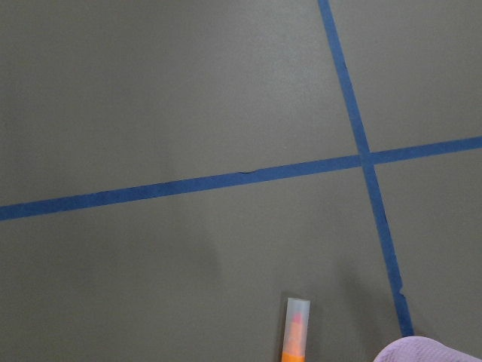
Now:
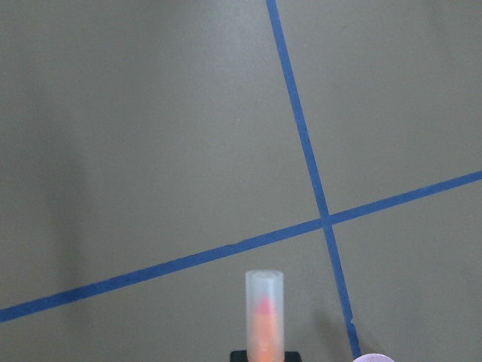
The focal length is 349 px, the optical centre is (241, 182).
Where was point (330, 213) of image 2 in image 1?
[371, 151]
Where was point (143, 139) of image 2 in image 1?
[155, 48]
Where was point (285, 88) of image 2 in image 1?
[318, 9]
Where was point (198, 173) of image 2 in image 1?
[212, 89]
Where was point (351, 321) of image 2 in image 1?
[399, 292]
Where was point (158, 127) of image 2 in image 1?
[172, 37]
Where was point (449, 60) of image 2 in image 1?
out of view
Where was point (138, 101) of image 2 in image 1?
[154, 10]
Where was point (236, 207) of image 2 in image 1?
[255, 130]
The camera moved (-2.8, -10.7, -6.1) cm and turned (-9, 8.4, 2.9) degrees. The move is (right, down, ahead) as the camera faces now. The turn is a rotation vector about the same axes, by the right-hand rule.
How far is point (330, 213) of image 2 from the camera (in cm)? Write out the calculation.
Match in image 1: (371, 151)
Lens distortion: small
Without the rotation = (371, 151) rotated by (9, -8.4, -2.9) degrees = (315, 92)
Parallax in y = 92 − 213 = -121 px
Pixels from centre = 92 − 182 = -90 px
Depth = (focal length × move down − pixels from centre × move ahead) / parallax = (349 × (-10.7) − (-90) × (-6.1)) / (-121) = (-3734.3 − 549) / (-121) = -4283.3 / (-121) = 35.4 cm
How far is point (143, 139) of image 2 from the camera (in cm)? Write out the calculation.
Match in image 1: (155, 48)
Lens distortion: small
Without the rotation = (155, 48) rotated by (9, -8.4, -2.9) degrees = (79, -22)
Parallax in y = -22 − 139 = -161 px
Pixels from centre = -22 − 182 = -204 px
Depth = (focal length × move down − pixels from centre × move ahead) / parallax = (349 × (-10.7) − (-204) × (-6.1)) / (-161) = (-3734.3 − 1244.4) / (-161) = -4978.7 / (-161) = 30.9 cm
